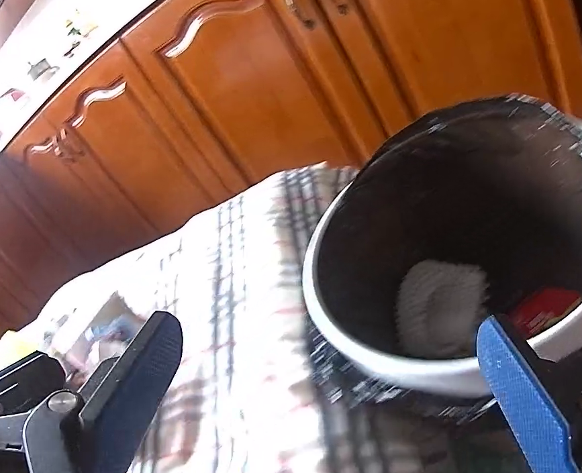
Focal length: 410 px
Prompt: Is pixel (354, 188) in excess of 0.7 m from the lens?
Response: no

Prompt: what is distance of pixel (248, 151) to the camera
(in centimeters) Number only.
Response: 93.0

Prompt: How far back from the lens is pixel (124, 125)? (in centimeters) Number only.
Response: 97.1

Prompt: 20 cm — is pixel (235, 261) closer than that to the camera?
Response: no

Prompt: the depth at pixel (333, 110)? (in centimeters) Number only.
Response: 79.4

